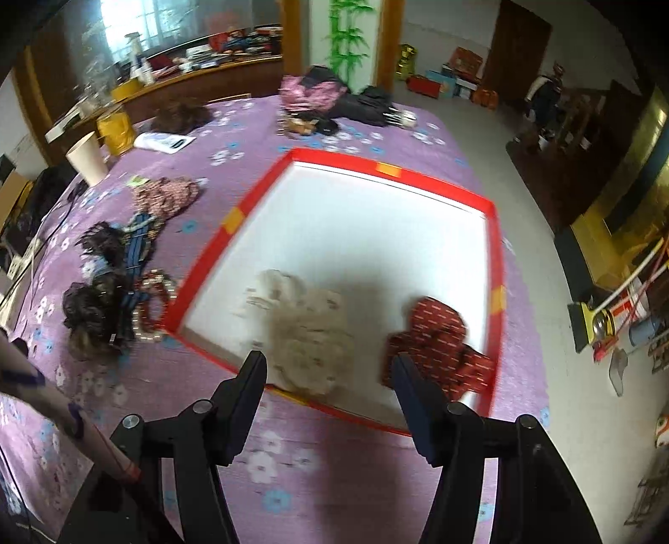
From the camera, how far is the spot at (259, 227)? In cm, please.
25.9 cm

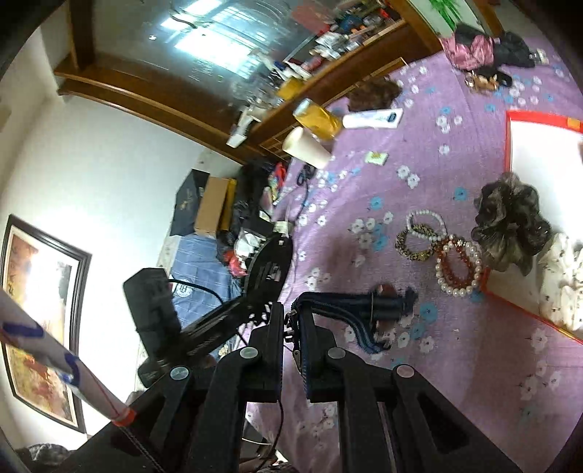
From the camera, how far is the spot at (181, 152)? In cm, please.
141.7 cm

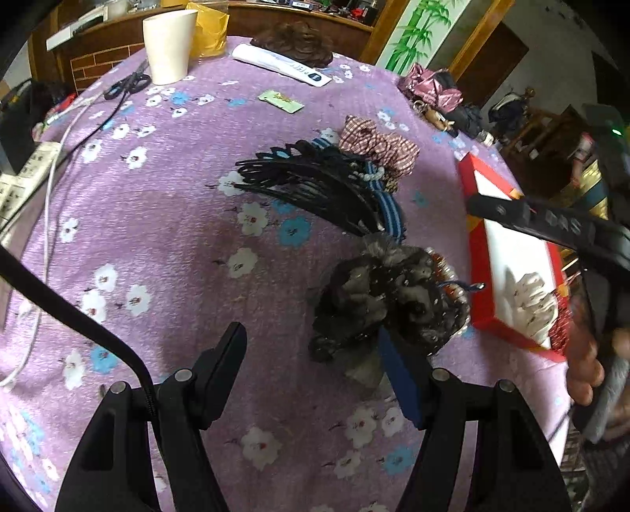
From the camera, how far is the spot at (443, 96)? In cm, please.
33.2 cm

